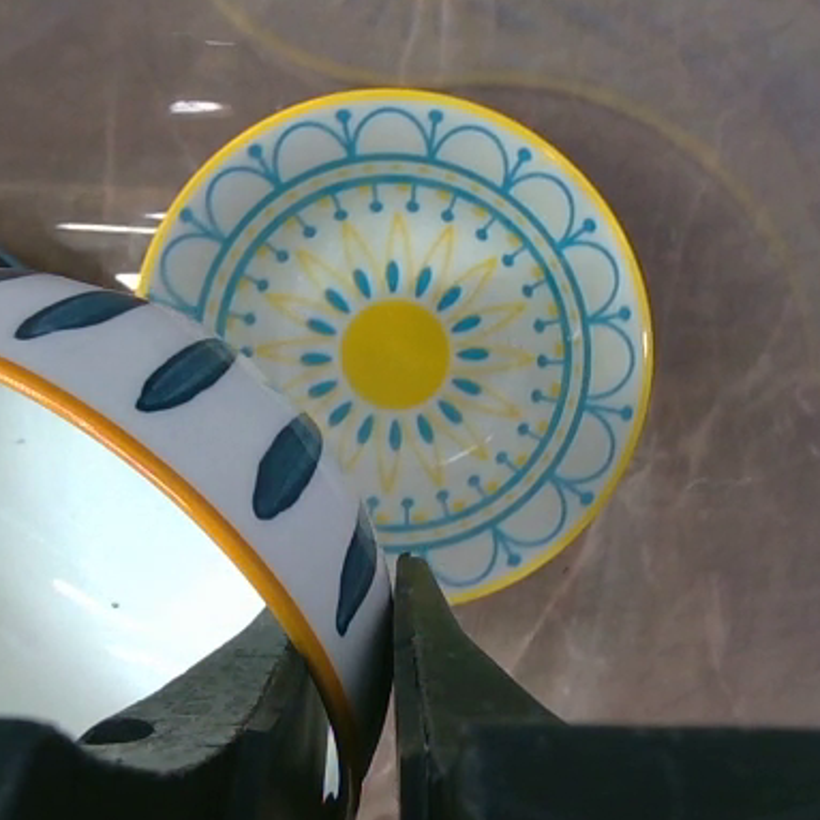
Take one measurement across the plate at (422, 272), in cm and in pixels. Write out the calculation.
Physical span ≈ 11.8 cm
Opposite edges: (259, 125), (609, 495)
Span in the image = √((609 - 259)² + (495 - 125)²) = 509 px
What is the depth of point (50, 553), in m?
0.17
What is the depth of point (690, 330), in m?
0.27
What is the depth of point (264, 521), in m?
0.10
